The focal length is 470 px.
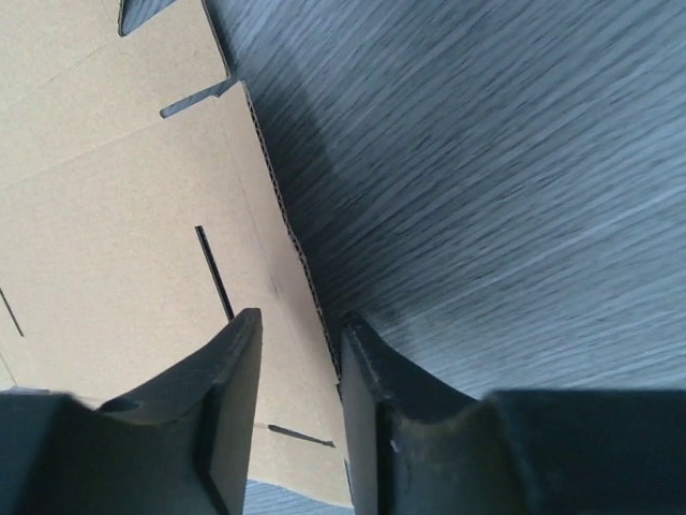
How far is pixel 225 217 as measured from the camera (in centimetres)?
16.3

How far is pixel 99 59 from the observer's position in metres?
0.16

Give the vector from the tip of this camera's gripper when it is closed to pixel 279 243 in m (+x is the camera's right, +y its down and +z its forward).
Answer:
(-0.007, -0.025, 0.009)

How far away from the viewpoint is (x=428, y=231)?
134 millimetres

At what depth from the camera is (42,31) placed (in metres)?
0.17

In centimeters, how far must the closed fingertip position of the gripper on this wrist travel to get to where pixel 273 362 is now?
4.3

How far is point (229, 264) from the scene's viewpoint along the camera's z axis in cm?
17.1

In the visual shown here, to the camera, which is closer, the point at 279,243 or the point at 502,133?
the point at 502,133

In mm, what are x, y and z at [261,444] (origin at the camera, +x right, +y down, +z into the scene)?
(-38, 86, 209)

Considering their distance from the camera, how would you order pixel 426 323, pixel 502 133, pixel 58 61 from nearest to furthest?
1. pixel 502 133
2. pixel 426 323
3. pixel 58 61

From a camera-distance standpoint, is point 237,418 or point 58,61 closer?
point 237,418

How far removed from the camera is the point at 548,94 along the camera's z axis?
0.353 feet

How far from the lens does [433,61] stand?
0.12 meters

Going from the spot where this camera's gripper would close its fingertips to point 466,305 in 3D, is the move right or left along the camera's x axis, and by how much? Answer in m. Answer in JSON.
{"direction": "right", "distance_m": 0.051}

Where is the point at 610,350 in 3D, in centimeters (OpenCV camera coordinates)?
(7.0, 2.4, 12.6)

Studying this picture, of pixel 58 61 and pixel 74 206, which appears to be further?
pixel 74 206

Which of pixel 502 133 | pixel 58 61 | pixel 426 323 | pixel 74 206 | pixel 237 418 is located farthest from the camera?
pixel 74 206

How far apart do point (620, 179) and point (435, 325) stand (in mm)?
63

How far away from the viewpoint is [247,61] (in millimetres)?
136

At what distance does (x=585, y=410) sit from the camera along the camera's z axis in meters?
0.03

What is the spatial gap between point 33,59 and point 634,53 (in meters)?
0.20

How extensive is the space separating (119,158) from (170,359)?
0.09 m

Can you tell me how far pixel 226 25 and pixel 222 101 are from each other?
0.02 meters

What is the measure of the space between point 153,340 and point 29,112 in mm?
114

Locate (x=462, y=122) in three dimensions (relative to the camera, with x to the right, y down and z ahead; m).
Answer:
(0.029, -0.033, 0.118)

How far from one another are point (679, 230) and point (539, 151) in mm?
34

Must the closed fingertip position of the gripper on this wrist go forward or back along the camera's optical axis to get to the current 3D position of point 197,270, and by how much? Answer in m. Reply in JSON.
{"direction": "forward", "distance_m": 0.032}
